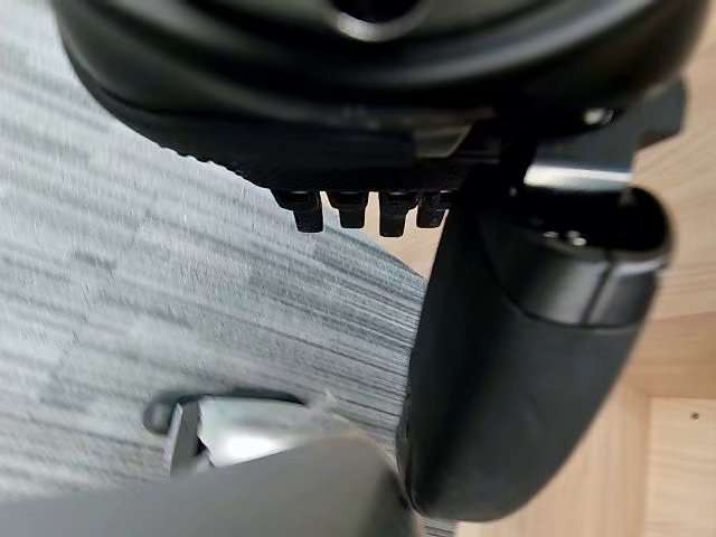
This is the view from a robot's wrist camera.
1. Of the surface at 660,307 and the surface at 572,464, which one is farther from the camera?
surface at 572,464
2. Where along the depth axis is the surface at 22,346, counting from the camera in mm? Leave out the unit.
387
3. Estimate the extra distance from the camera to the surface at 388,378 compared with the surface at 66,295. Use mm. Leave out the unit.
143
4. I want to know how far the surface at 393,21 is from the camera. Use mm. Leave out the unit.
41
